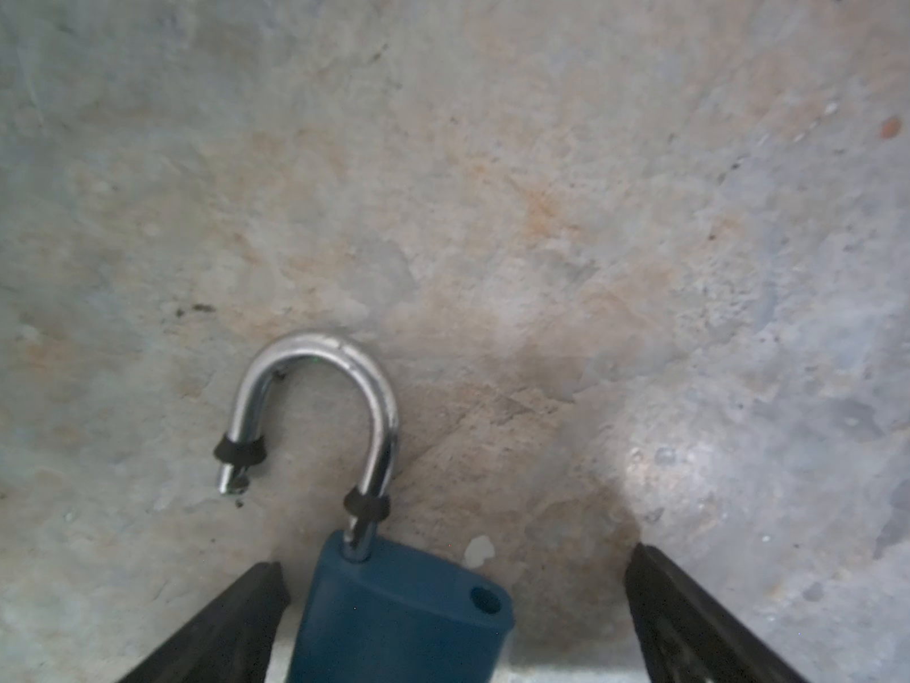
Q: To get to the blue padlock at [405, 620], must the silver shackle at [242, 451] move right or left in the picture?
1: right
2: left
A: 1: right
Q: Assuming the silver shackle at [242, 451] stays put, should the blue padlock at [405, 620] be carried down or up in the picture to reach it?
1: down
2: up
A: 2: up
